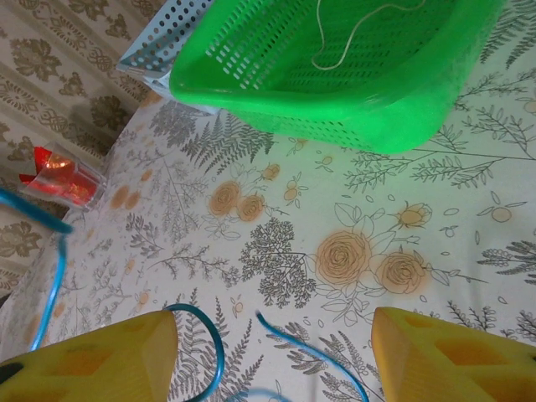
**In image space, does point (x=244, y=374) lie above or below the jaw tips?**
below

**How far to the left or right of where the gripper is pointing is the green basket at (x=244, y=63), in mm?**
26 millimetres left

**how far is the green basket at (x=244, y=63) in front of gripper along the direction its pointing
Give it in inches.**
12.2 inches

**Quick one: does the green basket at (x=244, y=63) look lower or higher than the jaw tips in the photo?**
higher

